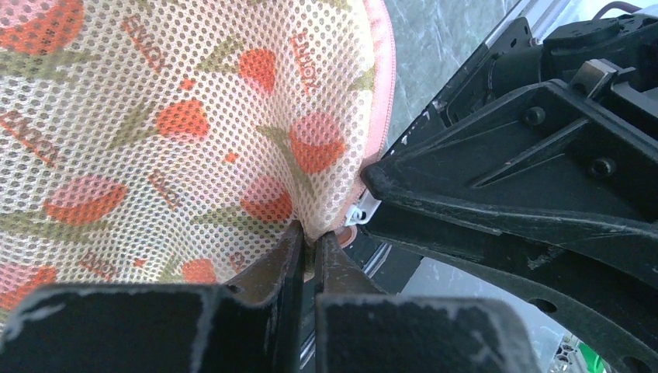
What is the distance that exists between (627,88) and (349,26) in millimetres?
106

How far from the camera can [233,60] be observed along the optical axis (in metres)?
0.124

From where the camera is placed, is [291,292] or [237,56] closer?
[291,292]

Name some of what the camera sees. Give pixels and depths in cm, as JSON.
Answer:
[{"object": "laundry bag", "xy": [178, 116], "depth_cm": 12.7}]

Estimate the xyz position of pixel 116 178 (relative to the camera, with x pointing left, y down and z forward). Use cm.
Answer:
(8.2, -0.4, 12.8)

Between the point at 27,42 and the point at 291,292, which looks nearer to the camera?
the point at 291,292

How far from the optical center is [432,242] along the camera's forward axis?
12.7 cm

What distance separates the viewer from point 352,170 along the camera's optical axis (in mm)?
115

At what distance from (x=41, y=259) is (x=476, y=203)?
0.512 ft

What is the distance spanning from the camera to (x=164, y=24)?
0.378 ft

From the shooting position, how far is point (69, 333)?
0.103ft

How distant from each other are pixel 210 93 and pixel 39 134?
2.26 inches

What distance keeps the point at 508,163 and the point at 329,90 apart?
68mm

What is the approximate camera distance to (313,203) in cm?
11.9

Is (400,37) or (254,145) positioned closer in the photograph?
(254,145)

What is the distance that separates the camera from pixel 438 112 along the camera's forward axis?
1.154 feet

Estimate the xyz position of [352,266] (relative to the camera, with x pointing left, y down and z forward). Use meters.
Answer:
(-0.007, 0.022, 0.093)

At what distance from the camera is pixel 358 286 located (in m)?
0.079
